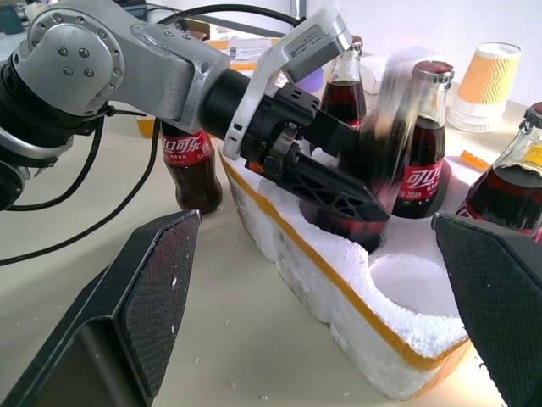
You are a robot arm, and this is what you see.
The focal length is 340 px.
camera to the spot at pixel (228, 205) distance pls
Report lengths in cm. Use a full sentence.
From the viewpoint of this photo, the spot at pixel (228, 205) is 41.1 cm away.
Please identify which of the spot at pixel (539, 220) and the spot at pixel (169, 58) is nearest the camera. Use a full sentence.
Checking the spot at pixel (539, 220) against the spot at pixel (169, 58), the one with less depth is the spot at pixel (169, 58).
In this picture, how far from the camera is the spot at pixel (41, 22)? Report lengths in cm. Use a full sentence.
The spot at pixel (41, 22) sits 18.1 cm from the camera.
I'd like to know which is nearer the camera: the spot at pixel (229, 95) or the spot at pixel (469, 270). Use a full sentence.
In this photo, of the spot at pixel (229, 95) and the spot at pixel (469, 270), the one closer to the camera is the spot at pixel (469, 270).
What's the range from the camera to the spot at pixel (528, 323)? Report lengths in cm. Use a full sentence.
The estimated depth of the spot at pixel (528, 323) from the camera is 6.4 cm.
